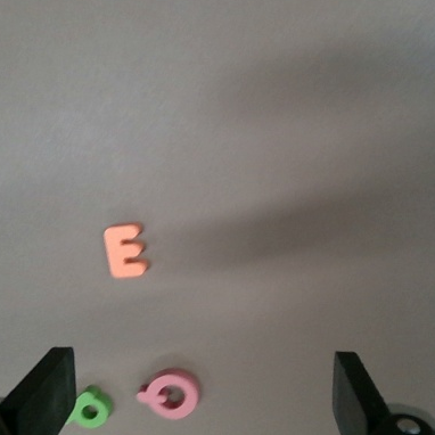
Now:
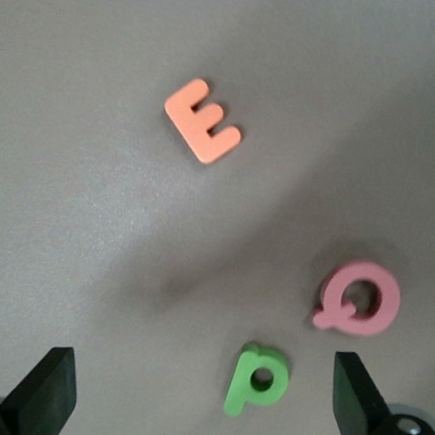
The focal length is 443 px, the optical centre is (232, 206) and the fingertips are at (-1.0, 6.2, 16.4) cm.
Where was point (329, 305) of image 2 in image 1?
[150, 390]
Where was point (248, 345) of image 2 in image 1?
[92, 387]
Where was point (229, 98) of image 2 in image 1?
[149, 240]
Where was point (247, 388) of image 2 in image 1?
[78, 414]
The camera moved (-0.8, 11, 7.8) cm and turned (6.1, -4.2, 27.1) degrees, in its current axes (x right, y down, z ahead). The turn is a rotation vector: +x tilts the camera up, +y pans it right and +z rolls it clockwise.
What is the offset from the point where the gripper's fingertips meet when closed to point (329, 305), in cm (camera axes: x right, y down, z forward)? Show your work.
Match in image 1: (150, 390)
Lens distortion: small
Corrected for the turn = (150, 390) rotated by (-6.1, 4.2, -27.1) degrees = (287, 456)
Disparity in y = 456 - 305 = 151 px
Pixels from centre = 456 - 206 = 250 px
Depth = (focal length * move down - pixels from centre * move ahead) / disparity = (443 * 11 - 250 * 7.8) / 151 = (4873 - 1950) / 151 = 2923 / 151 = 19.4 cm
Right of the camera = (x - centre x) * depth / focal length = (329 - 232) * 19.4 / 443 = 4.2 cm
Down from the camera = (y - centre y) * depth / focal length = (305 - 206) * 19.4 / 443 = 4.3 cm
From the fingertips = (right, down, depth) - fingertips = (4.2, 4.3, 19.4) - (-1.0, 6.2, 16.4) = (5.2, -1.9, 3.0) cm
Is that point where the fingertips would close? no
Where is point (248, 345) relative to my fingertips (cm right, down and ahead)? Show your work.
Match in image 1: (92, 387)
Lens distortion: small
Corrected for the turn = (92, 387) rotated by (-6.1, 4.2, -27.1) degrees = (231, 480)
Disparity in y = 480 - 345 = 135 px
Pixels from centre = 480 - 206 = 274 px
Depth = (focal length * move down - pixels from centre * move ahead) / disparity = (443 * 11 - 274 * 7.8) / 135 = (4873 - 2137.2) / 135 = 2735.8 / 135 = 20.3 cm
Right of the camera = (x - centre x) * depth / focal length = (248 - 232) * 20.3 / 443 = 0.7 cm
Down from the camera = (y - centre y) * depth / focal length = (345 - 206) * 20.3 / 443 = 6.4 cm
From the fingertips = (right, down, depth) - fingertips = (0.7, 6.4, 20.3) - (-1.0, 6.2, 16.4) = (1.7, 0.2, 3.9) cm
Is that point where the fingertips would close? no
